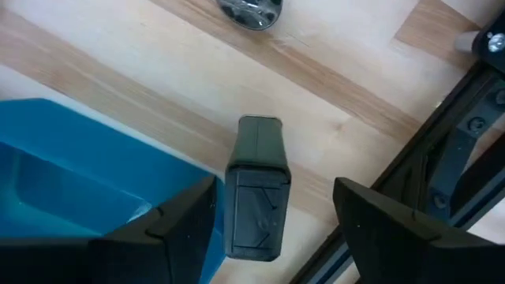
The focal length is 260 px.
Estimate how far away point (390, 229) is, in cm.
6.7
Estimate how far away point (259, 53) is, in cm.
17.5
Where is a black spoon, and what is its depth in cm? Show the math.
Location: (255, 14)
Edge pixels: (226, 14), (279, 14)
Span in pixels = 279 − 226 = 53 px
Actual span ≈ 3.1 cm
Distance from the camera = focal length × actual span / span in pixels = 260 × 3.1 / 53 = 15.2 cm
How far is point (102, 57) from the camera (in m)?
0.18
